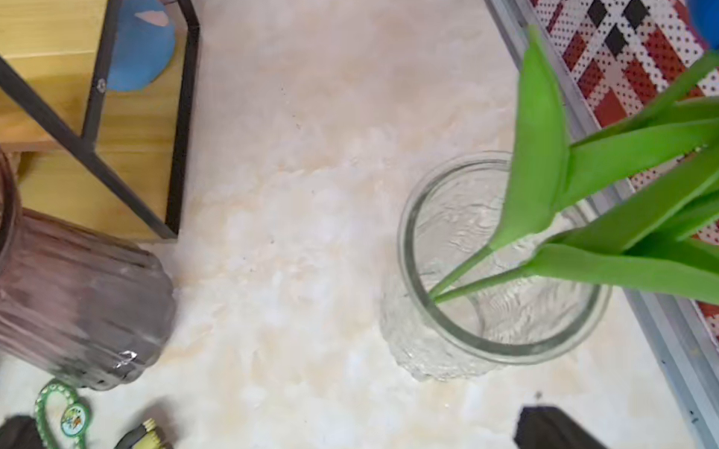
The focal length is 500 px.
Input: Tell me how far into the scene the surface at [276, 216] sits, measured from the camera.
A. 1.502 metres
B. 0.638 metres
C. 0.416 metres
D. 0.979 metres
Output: C.
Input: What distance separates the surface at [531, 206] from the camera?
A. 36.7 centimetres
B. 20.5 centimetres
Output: B.
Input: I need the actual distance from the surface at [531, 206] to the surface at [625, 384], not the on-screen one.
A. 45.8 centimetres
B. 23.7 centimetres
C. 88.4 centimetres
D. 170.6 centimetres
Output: B.
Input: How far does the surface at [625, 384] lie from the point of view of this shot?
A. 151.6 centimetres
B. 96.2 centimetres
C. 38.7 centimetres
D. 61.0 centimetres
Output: C.
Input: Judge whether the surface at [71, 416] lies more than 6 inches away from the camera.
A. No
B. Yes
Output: B.
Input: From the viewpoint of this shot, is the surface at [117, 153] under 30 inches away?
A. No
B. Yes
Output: B.
